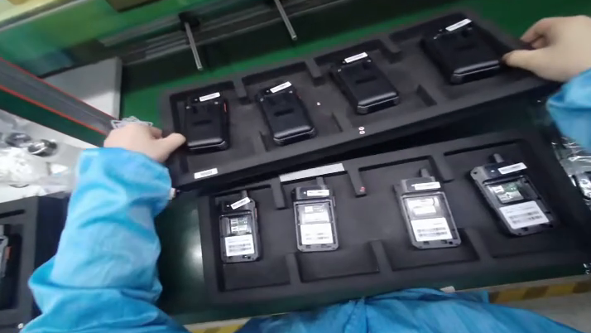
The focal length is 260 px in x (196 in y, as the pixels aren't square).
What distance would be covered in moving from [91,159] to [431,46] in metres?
0.454

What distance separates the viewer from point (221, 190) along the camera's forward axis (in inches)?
15.57

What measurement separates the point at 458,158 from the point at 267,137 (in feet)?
0.872

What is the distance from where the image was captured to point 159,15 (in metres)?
0.856

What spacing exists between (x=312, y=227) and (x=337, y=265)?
7.2 centimetres

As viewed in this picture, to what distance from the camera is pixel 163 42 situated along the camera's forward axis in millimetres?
722

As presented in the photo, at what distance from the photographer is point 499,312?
0.218 metres

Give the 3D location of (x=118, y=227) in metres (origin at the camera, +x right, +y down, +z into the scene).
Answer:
(-0.181, 0.084, 0.258)

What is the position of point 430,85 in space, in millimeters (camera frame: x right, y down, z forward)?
(166, -130, 333)

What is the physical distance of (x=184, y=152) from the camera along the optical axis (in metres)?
0.357

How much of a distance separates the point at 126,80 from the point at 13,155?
408 mm

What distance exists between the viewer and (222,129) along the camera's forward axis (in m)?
0.365

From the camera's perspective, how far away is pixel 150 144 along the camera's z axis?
1.061 feet

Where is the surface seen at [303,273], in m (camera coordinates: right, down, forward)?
(0.011, 0.191, 0.331)

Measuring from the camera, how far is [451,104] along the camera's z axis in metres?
0.306

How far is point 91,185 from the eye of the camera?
10.39 inches
